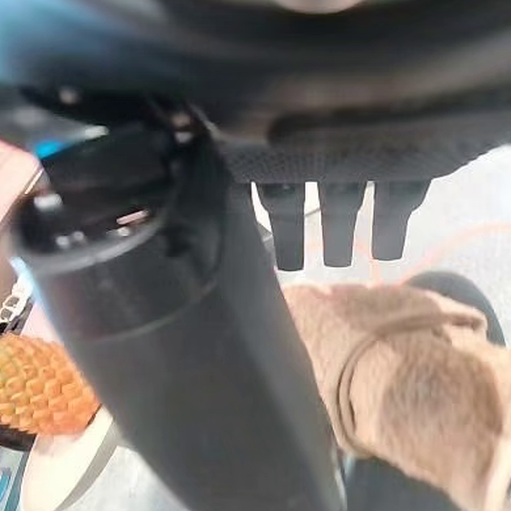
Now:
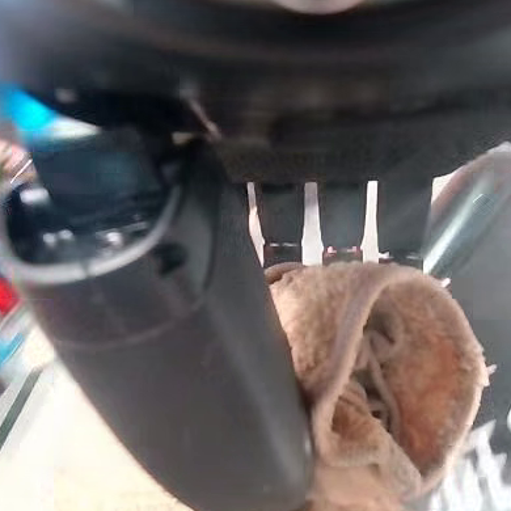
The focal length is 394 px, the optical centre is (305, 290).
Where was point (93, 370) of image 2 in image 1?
on the gripper
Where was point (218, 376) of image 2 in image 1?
on the gripper
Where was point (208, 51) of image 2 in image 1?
on the gripper
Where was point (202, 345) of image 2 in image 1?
on the gripper
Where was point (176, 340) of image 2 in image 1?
on the gripper
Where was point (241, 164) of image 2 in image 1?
on the gripper
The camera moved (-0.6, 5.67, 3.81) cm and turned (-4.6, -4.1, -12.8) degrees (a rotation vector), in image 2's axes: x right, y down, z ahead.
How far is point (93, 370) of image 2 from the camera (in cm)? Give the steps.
Same point in image 1: it moves with the camera, so can't triangulate
Depth: about 5.6 cm
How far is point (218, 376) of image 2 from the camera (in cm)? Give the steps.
Same point in image 1: it moves with the camera, so can't triangulate
Depth: about 6.0 cm
